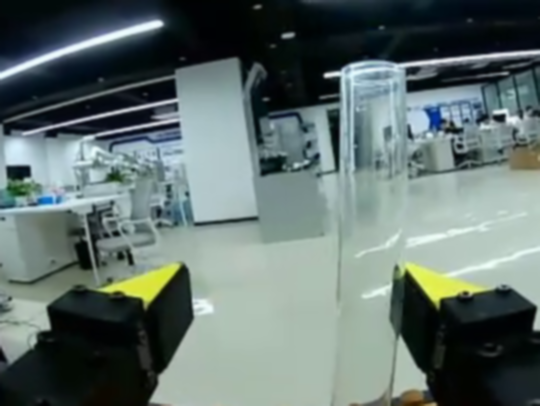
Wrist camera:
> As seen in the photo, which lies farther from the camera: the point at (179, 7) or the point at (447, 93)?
The point at (447, 93)
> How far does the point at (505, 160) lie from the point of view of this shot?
~5.30m
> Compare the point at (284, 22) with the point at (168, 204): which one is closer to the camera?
The point at (284, 22)
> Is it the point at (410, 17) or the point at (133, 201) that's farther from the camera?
The point at (410, 17)
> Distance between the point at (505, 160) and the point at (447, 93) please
~1.60m
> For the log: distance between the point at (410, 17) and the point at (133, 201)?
~4.05m
